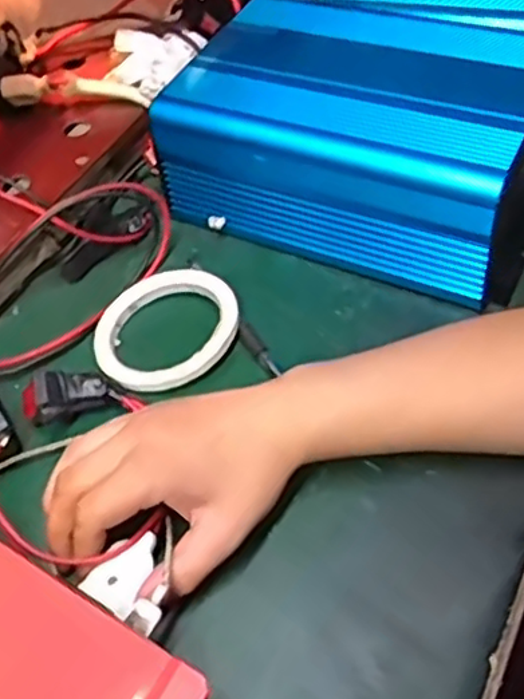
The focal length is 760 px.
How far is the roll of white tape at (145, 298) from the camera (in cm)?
53.2
